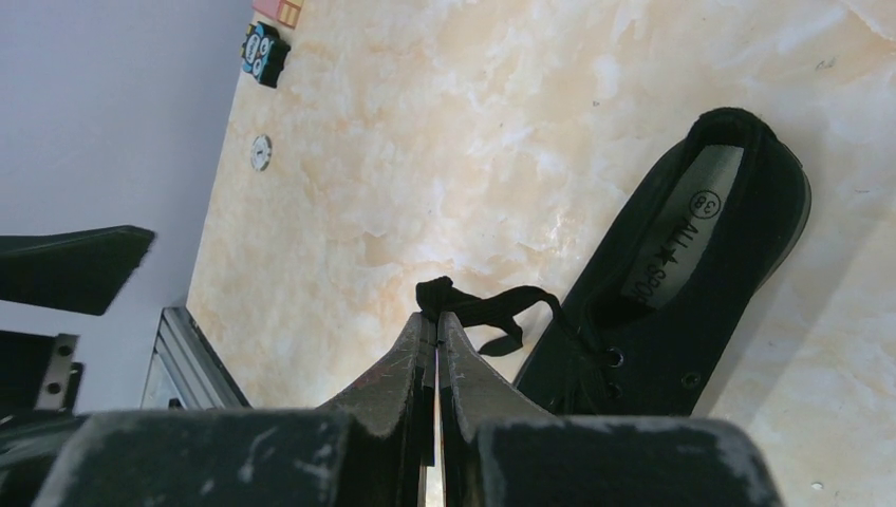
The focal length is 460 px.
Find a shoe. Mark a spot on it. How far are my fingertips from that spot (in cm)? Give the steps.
Where the fingertips would meet: at (436, 319), depth ≈ 14.9 cm
Shoe: at (704, 231), depth ≈ 17.4 cm
Ahead = object depth − fingertip depth = 17.4 − 14.9 = 2.5 cm
Right of the fingertips ≈ 10.2 cm
Down from the fingertips ≈ -3.0 cm
Distance = √(ahead² + right² + down²) = √(2.5² + 10.2² + (-3.0)²) = 10.9 cm
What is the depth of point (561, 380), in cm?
22.0
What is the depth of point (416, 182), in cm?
34.8
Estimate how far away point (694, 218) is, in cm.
17.8
